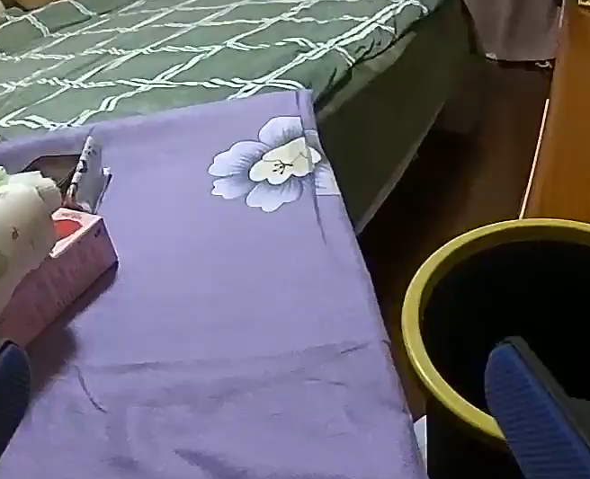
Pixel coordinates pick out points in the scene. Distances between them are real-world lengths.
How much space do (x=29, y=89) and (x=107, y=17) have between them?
0.990 metres

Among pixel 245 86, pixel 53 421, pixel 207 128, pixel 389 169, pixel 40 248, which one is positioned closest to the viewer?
pixel 53 421

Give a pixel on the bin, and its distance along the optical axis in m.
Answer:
(554, 321), 0.465 m

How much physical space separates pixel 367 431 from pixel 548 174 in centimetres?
62.6

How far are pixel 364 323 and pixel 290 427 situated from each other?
7.8 cm

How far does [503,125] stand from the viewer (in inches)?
89.55

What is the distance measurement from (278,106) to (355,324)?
30.7cm

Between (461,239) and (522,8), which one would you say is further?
(522,8)

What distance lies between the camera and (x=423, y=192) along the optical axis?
192.4 cm

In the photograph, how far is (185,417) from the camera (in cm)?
27.5

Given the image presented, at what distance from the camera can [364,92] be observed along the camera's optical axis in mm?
1290

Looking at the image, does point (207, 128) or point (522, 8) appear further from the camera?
point (522, 8)

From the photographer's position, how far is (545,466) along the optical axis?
8.6cm

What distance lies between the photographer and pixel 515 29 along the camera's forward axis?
260.7cm

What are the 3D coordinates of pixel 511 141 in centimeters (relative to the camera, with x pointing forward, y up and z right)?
(216.2, 39.3, 90.8)

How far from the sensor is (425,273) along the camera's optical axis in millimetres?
416

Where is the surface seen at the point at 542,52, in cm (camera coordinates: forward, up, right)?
(260.0, 95.7, 133.0)

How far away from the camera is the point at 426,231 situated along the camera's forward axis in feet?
5.709
